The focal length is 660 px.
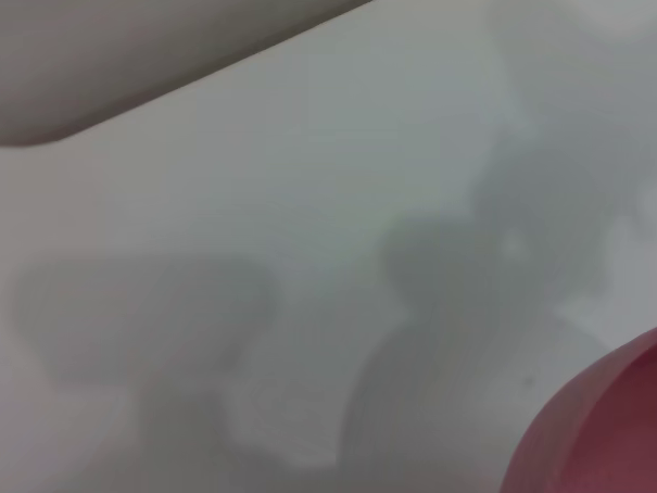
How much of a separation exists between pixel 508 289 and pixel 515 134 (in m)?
0.086

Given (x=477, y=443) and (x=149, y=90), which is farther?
(x=149, y=90)

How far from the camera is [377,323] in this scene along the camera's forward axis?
0.278m

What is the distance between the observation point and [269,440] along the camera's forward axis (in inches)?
9.86

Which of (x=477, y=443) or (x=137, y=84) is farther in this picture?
(x=137, y=84)

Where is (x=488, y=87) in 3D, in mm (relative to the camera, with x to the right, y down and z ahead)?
(83, -83, 346)

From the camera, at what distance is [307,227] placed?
29.3 cm

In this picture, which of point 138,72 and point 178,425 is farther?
point 138,72

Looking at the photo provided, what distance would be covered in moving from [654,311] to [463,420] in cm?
10.8

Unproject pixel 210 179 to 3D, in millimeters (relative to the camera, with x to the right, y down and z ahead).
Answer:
(-53, -30, 297)

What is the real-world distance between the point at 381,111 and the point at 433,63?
0.045 metres

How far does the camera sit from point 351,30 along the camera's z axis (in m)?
0.352

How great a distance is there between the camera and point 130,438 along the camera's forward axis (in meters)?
0.244

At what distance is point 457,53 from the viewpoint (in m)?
0.353

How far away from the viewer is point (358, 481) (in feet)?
0.816

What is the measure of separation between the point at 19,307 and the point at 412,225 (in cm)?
16.7

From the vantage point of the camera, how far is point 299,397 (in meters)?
0.259
